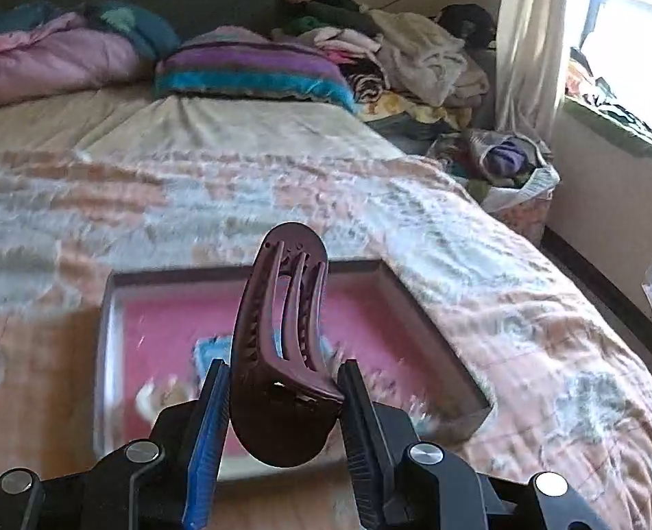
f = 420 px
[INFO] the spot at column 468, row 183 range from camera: 155 cm
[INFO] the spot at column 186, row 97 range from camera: 108 cm
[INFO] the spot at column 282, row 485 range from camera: 26 cm
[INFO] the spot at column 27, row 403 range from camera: 26 cm
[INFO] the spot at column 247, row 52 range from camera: 113 cm
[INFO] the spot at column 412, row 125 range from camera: 175 cm
